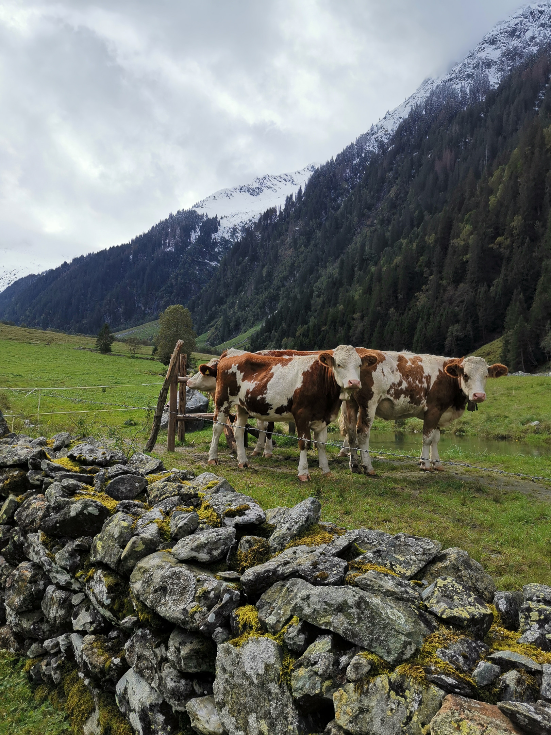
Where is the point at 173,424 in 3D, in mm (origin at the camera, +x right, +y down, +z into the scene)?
(-3439, 1918, 14586)

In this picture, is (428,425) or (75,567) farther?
(428,425)

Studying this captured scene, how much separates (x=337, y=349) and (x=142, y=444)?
8416 millimetres

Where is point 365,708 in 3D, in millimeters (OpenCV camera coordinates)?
(592, 2238, 2824)

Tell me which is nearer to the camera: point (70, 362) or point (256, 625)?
point (256, 625)

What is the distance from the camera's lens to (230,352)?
1434 cm

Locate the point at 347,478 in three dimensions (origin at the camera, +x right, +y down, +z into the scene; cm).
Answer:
(188, 289, 1123)

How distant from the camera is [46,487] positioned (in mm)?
7059

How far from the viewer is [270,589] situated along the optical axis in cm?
380

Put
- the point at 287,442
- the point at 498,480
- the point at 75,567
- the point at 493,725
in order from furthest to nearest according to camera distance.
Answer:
the point at 287,442 → the point at 498,480 → the point at 75,567 → the point at 493,725

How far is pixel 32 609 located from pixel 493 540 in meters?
7.01

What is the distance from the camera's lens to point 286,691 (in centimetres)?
319

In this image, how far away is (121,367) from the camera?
224ft

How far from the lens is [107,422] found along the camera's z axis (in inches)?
770

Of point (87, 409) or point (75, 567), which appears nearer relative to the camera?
point (75, 567)

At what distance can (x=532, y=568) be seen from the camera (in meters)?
5.82

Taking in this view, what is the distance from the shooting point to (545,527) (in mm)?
7621

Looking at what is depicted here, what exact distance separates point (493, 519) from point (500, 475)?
4943 millimetres

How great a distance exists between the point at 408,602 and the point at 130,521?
11.2 feet

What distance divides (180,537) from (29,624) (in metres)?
2.87

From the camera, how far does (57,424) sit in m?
16.7

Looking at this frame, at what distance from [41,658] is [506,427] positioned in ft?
90.0

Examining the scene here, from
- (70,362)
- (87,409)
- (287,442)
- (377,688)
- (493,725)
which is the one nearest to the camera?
(493,725)
